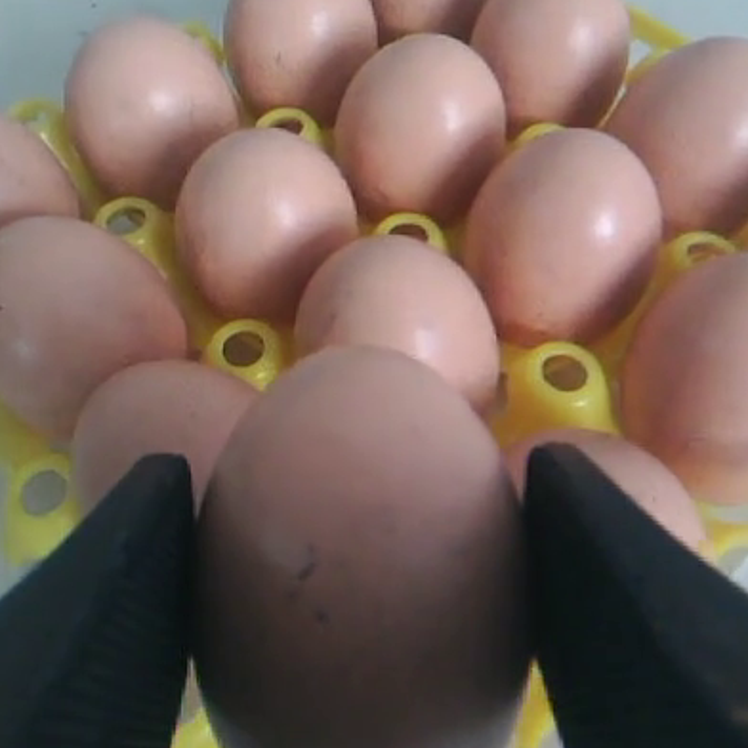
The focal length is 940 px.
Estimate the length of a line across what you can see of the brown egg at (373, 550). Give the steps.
True span ≈ 3.5 cm
Endpoints: (199, 550), (521, 550)
Apparent span = 521 - 199 = 322 px
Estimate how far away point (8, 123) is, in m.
0.221
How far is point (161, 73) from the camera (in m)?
0.225
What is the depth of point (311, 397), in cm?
10.5
